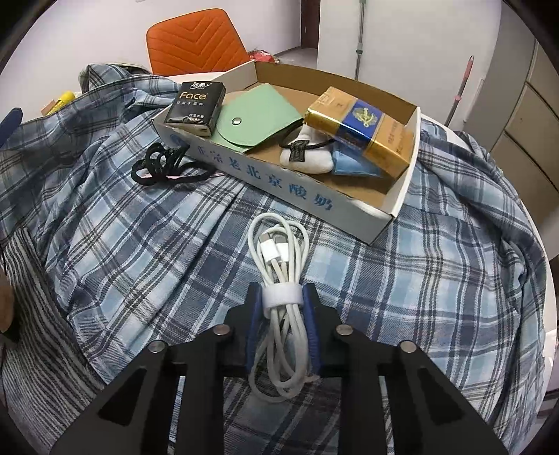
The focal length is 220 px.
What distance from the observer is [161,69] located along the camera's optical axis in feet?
1.712

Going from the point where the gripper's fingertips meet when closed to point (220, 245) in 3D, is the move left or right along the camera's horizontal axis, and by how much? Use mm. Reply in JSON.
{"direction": "left", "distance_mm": 42}

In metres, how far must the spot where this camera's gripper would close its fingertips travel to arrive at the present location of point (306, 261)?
0.029

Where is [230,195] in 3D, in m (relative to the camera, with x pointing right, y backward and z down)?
(-0.038, -0.165, -0.030)

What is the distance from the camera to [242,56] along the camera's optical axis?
0.663 metres

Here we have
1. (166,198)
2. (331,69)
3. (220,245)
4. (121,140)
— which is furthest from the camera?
(331,69)

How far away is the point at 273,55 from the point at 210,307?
3.608 meters

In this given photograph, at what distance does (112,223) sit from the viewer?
6.40 inches

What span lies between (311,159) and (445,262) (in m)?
0.137

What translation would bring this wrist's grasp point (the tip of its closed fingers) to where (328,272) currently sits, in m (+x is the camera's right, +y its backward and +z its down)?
(0.032, -0.009, -0.011)

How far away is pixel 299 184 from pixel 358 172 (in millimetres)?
57

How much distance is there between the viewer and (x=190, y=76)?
34.6cm

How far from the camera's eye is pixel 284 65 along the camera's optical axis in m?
0.230

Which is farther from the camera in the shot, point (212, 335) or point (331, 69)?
point (331, 69)

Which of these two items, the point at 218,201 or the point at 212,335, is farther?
the point at 218,201

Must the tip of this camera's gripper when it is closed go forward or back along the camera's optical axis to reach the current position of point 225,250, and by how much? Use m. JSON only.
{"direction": "forward", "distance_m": 0.019}

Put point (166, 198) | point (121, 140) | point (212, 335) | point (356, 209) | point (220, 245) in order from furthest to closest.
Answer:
point (121, 140) > point (166, 198) > point (220, 245) > point (356, 209) > point (212, 335)

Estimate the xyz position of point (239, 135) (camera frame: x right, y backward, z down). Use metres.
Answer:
(-0.037, -0.186, -0.093)

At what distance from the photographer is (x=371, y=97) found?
0.205 meters

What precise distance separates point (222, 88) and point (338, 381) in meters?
0.273

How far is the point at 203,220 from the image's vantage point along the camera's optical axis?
15.5 cm

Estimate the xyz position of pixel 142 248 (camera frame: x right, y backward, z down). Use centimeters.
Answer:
(-10.9, -14.8, 1.1)

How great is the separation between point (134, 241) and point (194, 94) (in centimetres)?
15.4

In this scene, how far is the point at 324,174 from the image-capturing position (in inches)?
6.97

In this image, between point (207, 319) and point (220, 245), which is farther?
point (220, 245)

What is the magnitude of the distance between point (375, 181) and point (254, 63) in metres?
0.249

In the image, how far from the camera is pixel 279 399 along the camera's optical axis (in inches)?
3.89
